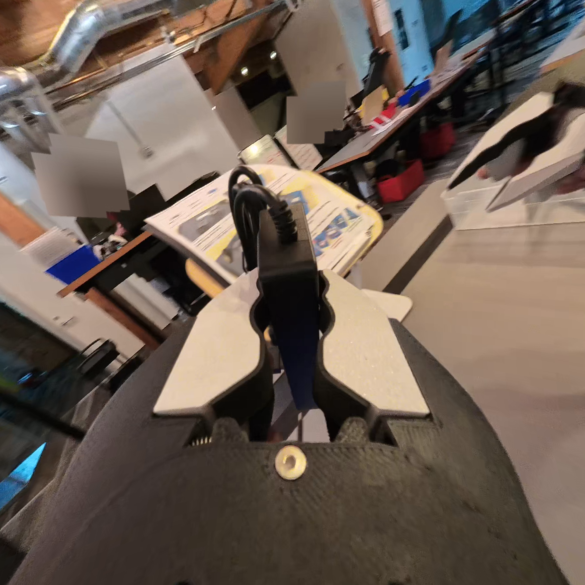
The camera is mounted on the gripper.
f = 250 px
How far away from the viewer does pixel [143, 5] sit?
7.4 feet

Check which of pixel [392, 161] and pixel [532, 429] is farther from the camera.
Pixel [392, 161]

Give me the range from the camera to pixel [79, 34].
7.0 feet

What is the distance between the camera and pixel [374, 313]?
0.3 feet

Can you estimate how far pixel [392, 161] is from pixel [71, 81]?
12.1 feet

